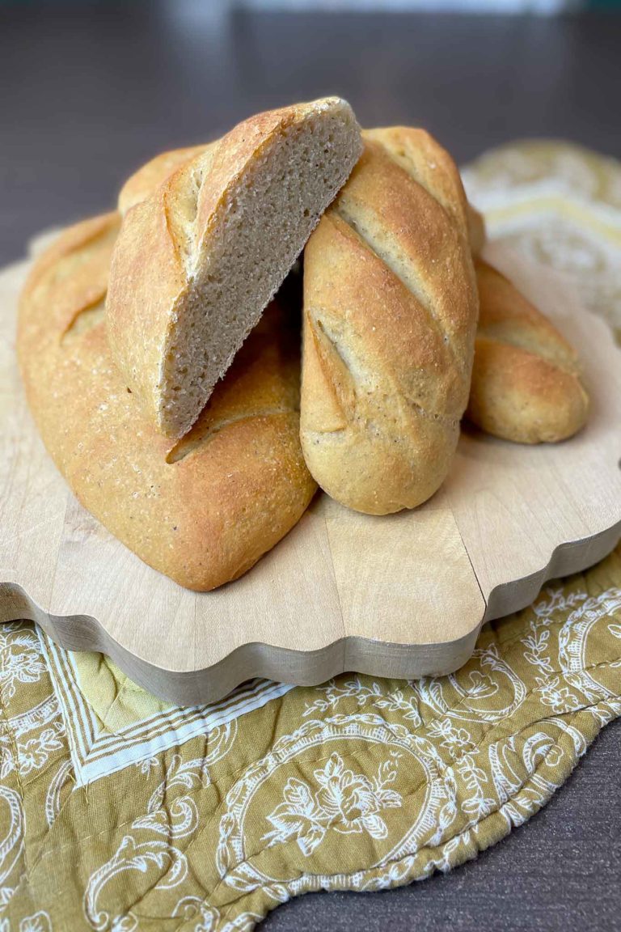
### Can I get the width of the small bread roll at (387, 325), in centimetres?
7.6

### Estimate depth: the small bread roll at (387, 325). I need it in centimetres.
45.7

